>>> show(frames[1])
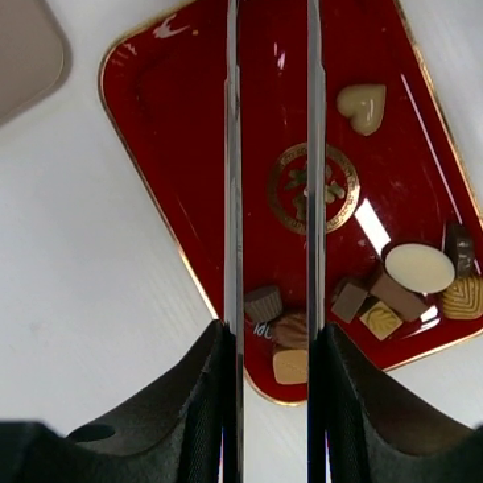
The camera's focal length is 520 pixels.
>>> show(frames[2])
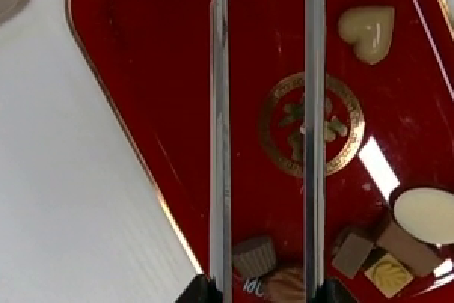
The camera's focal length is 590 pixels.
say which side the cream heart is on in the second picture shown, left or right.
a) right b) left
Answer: a
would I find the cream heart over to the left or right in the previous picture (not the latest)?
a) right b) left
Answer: a
